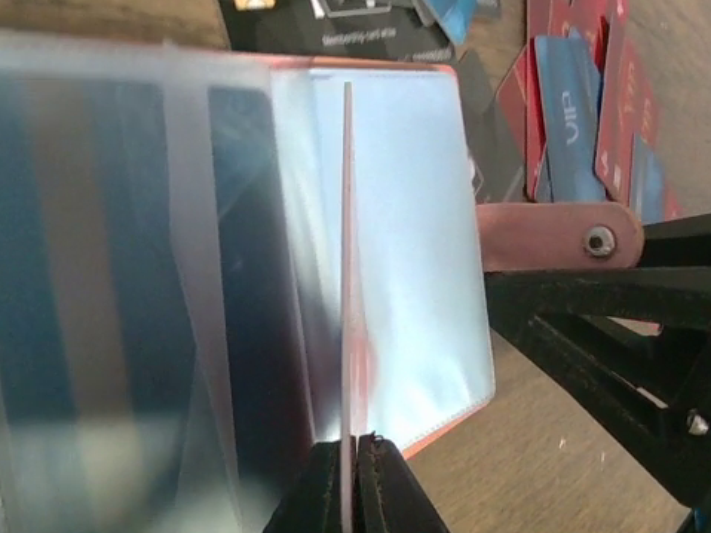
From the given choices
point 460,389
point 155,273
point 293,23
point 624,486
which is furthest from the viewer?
point 624,486

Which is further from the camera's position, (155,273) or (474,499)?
(474,499)

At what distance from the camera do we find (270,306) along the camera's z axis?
0.403ft

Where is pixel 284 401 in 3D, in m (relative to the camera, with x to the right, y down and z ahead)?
(-0.015, 0.029, 0.124)

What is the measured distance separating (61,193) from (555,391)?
19.9cm

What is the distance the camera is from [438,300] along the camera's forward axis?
0.158m

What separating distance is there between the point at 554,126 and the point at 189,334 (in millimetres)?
175

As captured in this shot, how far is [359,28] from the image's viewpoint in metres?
0.149

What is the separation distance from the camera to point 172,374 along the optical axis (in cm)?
10.8

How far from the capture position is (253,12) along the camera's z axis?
12.5cm

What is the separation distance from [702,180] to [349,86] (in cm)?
36.9

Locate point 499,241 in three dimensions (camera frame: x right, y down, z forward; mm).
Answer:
(43, -8, 176)

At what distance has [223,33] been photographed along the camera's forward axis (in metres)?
0.119

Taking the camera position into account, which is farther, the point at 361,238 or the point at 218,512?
the point at 361,238

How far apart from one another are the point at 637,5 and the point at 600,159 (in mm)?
116

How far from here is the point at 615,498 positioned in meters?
0.281

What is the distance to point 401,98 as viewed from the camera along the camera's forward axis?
0.487 feet

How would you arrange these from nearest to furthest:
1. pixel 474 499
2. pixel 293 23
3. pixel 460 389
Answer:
1. pixel 293 23
2. pixel 460 389
3. pixel 474 499

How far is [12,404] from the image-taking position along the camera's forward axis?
0.274 ft

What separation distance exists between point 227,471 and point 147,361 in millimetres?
29

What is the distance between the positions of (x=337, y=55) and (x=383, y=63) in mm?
12

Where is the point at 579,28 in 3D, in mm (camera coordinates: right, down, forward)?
(98, -104, 252)
